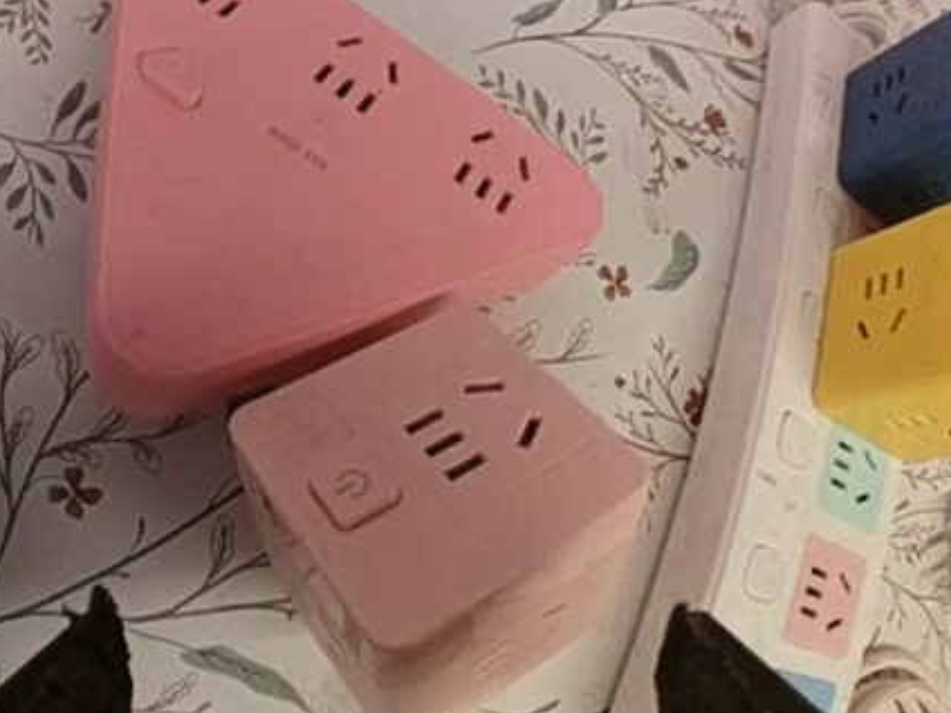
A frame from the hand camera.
Input: How much farther forward along the gripper's axis is the blue plug block at pixel column 940, row 113 than the fingertips?
Output: approximately 13.9 centimeters
Input: Determine if the end effector, advanced 4 centimeters along its pointing direction, would still be short of the yellow plug block at pixel column 934, row 359. Yes or no?
Output: yes
Input: Which way must you shift to be aligned with the white power strip at pixel column 774, row 548: left or right?
Output: right
